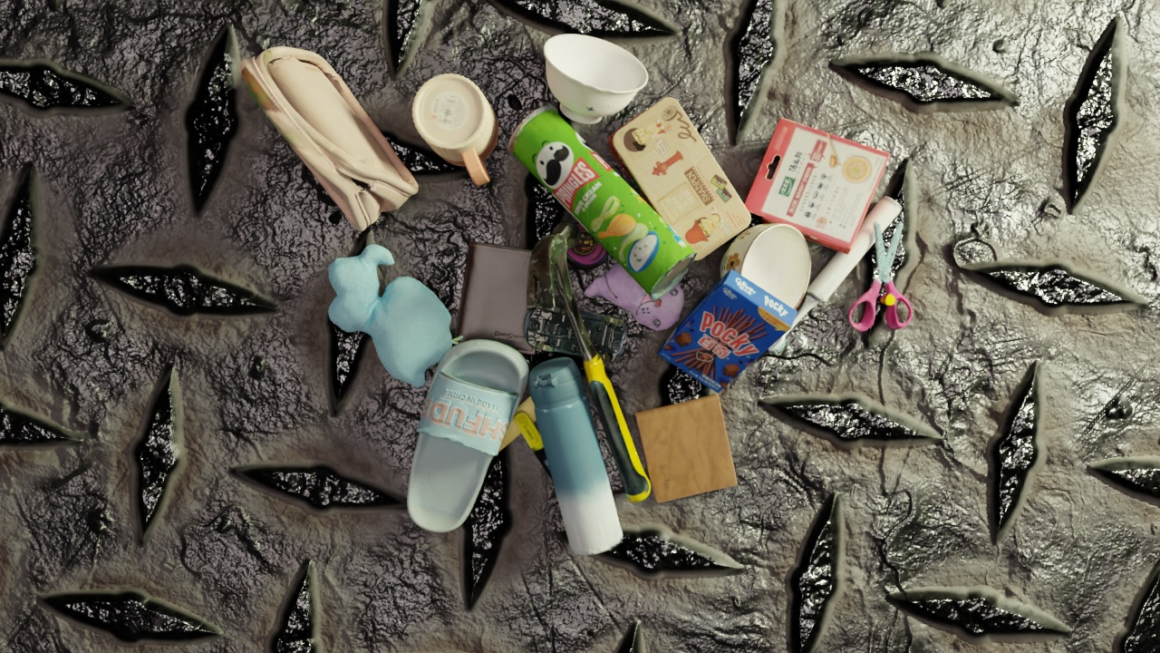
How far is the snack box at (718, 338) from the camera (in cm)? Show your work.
Opposite edges: (766, 291), (689, 375)
Real size ~ 12.5 cm
Size in the image = sqrt((766 - 689)**2 + (375 - 291)**2) = 114 px
Focal length ~ 830 px
Distance = focal length * real size / size in the image = 830 * 12.5 / 114 = 91.0 cm
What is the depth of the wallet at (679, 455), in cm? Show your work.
Opposite edges: (676, 403), (697, 494)
Real size ~ 11.0 cm
Size in the image = sqrt((697 - 676)**2 + (494 - 403)**2) = 93 px
Distance = focal length * real size / size in the image = 830 * 11.0 / 93 = 98.2 cm
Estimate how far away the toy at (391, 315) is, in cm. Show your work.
Opposite edges: (332, 261), (442, 359)
Real size ~ 16.8 cm
Size in the image = sqrt((442 - 332)**2 + (359 - 261)**2) = 147 px
Distance = focal length * real size / size in the image = 830 * 16.8 / 147 = 94.9 cm
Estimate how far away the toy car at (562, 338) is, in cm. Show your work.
Opposite edges: (524, 325), (627, 338)
Real size ~ 11.9 cm
Size in the image = sqrt((627 - 524)**2 + (338 - 325)**2) = 104 px
Distance = focal length * real size / size in the image = 830 * 11.9 / 104 = 95.0 cm
